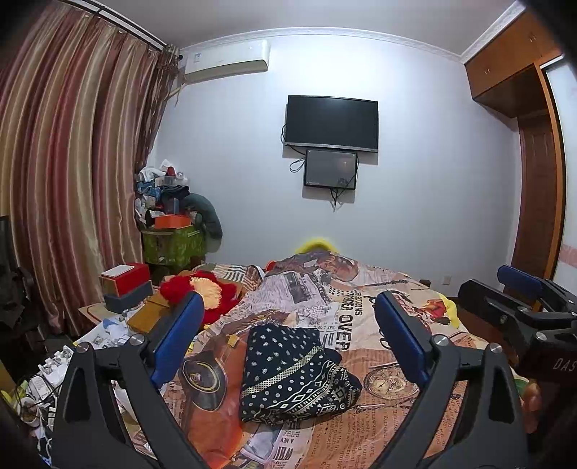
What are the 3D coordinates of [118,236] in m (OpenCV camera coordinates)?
(-1.380, 0.043, 1.380)

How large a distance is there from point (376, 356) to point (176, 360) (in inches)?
21.55

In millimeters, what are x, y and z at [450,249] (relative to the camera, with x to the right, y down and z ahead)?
(1472, 165, 1636)

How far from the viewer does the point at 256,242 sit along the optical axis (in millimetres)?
1917

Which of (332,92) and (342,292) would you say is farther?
(332,92)

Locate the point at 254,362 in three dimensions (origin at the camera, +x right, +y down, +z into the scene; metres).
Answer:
(-0.071, 0.262, 0.383)

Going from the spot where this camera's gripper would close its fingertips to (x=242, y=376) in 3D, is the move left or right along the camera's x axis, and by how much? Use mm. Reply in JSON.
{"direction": "left", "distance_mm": 102}

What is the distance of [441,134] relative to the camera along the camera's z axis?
1470 mm

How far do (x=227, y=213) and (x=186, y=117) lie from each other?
1.094 meters

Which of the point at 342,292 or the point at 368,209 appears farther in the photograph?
the point at 368,209

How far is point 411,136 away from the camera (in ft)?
5.036

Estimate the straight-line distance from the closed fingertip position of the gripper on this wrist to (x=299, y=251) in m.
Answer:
1.754

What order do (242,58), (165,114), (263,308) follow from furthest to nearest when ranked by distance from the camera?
(165,114)
(242,58)
(263,308)

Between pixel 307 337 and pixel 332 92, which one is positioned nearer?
pixel 307 337

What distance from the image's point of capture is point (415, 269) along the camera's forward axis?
173.1 cm

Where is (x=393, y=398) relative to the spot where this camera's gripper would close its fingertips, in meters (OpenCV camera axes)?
(0.197, 0.284, 0.167)

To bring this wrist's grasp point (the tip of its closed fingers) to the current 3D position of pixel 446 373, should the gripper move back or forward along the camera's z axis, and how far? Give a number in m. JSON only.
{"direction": "back", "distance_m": 0.071}

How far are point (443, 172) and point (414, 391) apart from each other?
1.835 m

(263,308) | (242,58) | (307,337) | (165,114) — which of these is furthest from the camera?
(165,114)

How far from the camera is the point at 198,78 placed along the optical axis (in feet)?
5.628

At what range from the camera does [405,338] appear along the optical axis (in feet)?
0.323

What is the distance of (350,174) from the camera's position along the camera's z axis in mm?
1621

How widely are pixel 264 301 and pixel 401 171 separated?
1.515 m

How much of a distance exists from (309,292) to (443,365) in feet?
2.626

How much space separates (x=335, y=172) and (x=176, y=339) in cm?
168.4

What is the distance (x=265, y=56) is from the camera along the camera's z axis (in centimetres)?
150.3

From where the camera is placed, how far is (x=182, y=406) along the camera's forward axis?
0.290 meters
